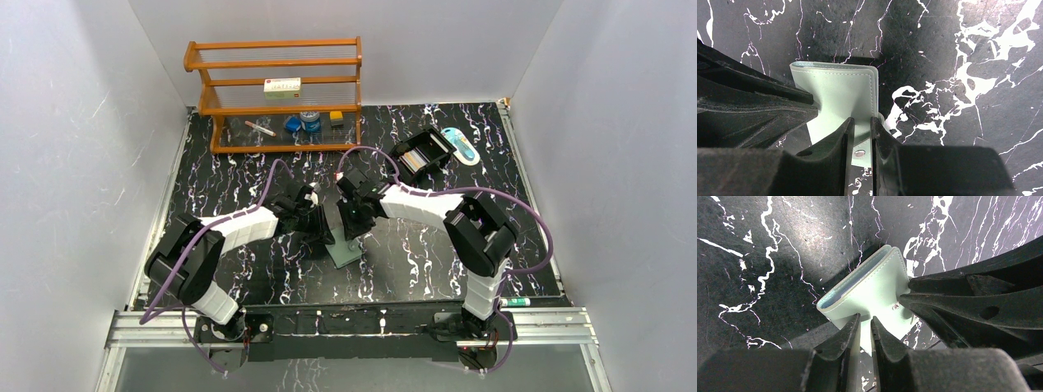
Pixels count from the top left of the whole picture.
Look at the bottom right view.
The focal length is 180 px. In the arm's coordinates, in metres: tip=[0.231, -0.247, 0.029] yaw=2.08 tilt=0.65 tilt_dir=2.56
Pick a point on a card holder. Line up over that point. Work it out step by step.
Card holder: at (873, 290)
Spot straight below the gripper: (863, 316)
Gap right in the image ≈ 0.007 m
Gap up in the image ≈ 0.026 m
Image right, in the arm's axes = (cos(yaw), sin(yaw)) = (cos(2.08), sin(2.08)) = (-0.487, 0.873)
Image up, in the arm's axes = (-sin(yaw), cos(yaw)) = (-0.873, -0.487)
Move = gap right × image right + gap up × image up = 0.007 × (-0.487, 0.873) + 0.026 × (-0.873, -0.487) = (-0.026, -0.007) m
New position = tip + move = (0.231, -0.247) + (-0.026, -0.007) = (0.205, -0.254) m
Length of the move = √((-0.026)² + (-0.007)²) = 0.027 m
Lined up already (within 0.02 m)? 0.027 ≥ 0.02, so no
